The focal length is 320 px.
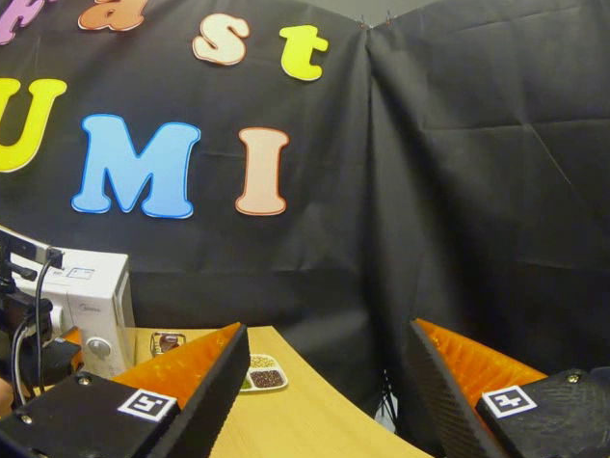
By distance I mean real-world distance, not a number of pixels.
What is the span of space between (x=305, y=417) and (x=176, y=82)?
1007 millimetres

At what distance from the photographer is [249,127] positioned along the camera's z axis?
2.936 ft

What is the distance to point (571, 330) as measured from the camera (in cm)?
46.8

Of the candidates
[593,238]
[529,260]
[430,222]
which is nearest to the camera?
[593,238]

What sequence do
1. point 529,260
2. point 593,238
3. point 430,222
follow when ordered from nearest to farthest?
point 593,238, point 529,260, point 430,222

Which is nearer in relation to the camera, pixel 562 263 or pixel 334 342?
pixel 562 263

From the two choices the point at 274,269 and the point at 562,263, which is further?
the point at 274,269

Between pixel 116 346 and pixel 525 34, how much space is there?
1.209 m

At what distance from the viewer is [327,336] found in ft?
3.214

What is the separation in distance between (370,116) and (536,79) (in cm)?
61.0

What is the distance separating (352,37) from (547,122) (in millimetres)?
899

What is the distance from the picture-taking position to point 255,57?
88.5 centimetres

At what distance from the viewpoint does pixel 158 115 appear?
0.766 meters

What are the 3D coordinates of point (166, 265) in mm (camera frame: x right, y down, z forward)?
(-391, 124, 809)

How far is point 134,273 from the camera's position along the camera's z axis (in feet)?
2.512

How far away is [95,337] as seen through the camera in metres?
0.399

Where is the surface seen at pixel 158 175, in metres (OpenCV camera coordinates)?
(-0.412, -0.157, 0.786)

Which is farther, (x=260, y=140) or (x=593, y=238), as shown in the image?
(x=260, y=140)

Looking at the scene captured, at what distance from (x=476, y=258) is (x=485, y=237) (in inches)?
2.71

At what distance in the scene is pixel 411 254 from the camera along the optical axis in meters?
0.850

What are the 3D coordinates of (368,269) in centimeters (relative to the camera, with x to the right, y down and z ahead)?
(20.6, 15.3, 99.2)

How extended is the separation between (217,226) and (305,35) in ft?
2.826

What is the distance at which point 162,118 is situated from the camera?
0.772 metres
